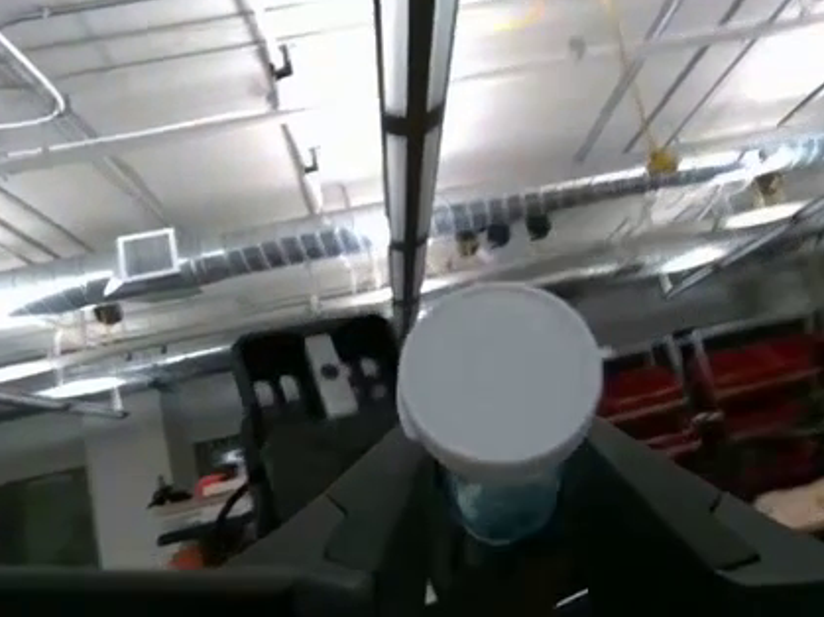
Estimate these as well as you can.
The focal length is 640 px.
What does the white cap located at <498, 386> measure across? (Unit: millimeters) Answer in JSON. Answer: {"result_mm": 26}
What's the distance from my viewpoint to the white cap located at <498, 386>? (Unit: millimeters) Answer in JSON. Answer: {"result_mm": 80}
